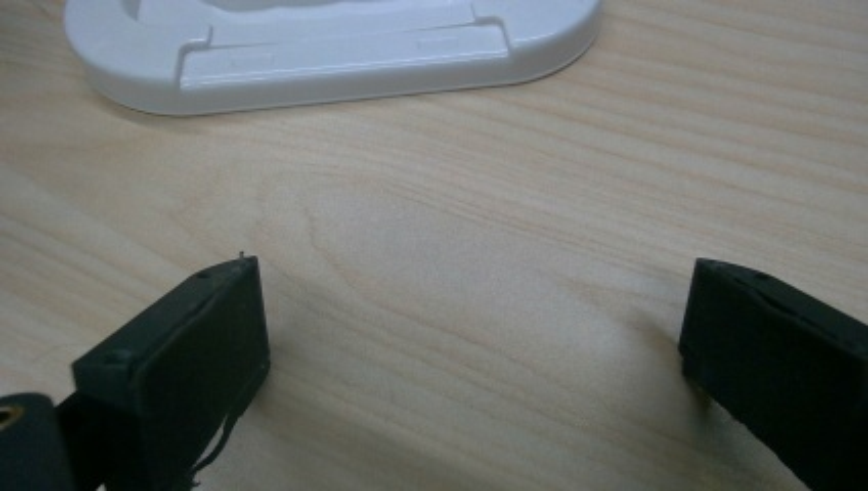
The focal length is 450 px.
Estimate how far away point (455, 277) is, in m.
0.11
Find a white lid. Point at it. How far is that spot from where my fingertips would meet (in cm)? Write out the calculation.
Where the fingertips would meet: pixel (468, 271), depth ≈ 11.2 cm
White lid: pixel (185, 56), depth ≈ 12.6 cm
Forward = object depth − fingertip depth = 12.6 − 11.2 = 1.4 cm
Right of the fingertips ≈ -8.0 cm
Down from the fingertips ≈ -6.1 cm
Distance = √(forward² + right² + down²) = √(1.4² + (-8.0)² + (-6.1)²) = 10.2 cm
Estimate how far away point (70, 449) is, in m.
0.05
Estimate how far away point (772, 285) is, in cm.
7.0
